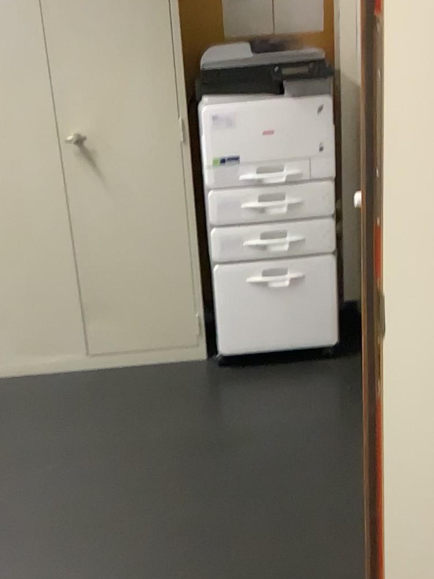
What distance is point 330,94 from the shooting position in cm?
388

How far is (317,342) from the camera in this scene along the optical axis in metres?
3.79

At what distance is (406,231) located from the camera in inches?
41.0

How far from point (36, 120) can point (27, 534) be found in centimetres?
165

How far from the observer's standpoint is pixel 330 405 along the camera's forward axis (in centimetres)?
327

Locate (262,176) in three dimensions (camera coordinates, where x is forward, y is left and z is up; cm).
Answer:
(348, -17, 43)

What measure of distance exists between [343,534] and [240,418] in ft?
2.75

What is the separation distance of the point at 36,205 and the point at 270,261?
3.14 ft

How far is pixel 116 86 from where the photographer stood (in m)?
3.49

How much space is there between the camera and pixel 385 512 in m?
1.15

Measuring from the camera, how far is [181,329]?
3800mm

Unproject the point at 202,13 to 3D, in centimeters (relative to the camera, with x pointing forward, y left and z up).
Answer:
(391, 6, 117)

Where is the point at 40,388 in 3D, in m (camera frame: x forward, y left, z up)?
(3.63, 0.72, -0.40)

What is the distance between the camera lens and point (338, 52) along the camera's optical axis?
383 centimetres

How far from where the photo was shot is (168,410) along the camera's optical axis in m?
3.34
